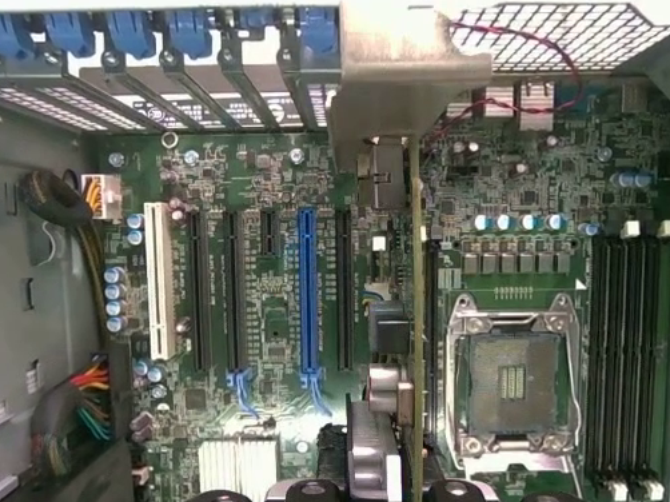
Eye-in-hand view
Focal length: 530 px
(1) Say someone nudges the CPU socket straight toward the middle of the picture. Would it slide left or right?
A. left
B. right
Solution: A
(2) If the goal is to get the CPU socket nearer the photo's vertical midline, should I tap its right or left side?
A. right
B. left
Solution: A
